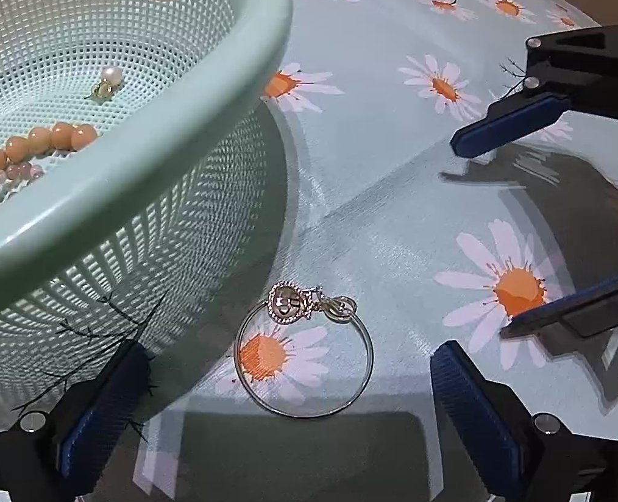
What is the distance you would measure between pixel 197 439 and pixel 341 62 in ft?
0.650

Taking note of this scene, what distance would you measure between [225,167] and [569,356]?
162 millimetres

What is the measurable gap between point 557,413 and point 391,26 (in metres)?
0.251

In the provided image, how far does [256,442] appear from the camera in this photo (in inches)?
3.89

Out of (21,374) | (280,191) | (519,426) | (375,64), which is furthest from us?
(375,64)

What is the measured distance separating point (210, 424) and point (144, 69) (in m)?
0.165

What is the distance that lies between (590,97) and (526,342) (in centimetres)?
10.4

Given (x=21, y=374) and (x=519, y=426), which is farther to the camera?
(x=21, y=374)

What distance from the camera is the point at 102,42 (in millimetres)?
159

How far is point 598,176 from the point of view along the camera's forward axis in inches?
7.34

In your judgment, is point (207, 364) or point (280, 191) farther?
point (280, 191)

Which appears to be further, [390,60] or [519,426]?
[390,60]

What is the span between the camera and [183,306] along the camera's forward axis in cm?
11.6

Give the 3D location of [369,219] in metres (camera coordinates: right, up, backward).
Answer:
(0.024, 0.012, -0.145)

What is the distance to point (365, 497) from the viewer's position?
0.306 feet

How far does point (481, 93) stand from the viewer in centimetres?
20.7

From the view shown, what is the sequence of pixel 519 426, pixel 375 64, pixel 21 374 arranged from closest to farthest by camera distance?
pixel 519 426
pixel 21 374
pixel 375 64

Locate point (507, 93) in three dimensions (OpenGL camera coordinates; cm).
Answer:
(13.8, 10.7, -21.7)

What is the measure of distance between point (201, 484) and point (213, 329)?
1.93 inches

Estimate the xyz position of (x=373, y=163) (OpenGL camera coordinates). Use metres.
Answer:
(0.029, 0.038, -0.160)

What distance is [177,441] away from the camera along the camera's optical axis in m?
0.095

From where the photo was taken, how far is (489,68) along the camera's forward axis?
0.729 feet

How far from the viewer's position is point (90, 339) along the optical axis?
0.105 meters
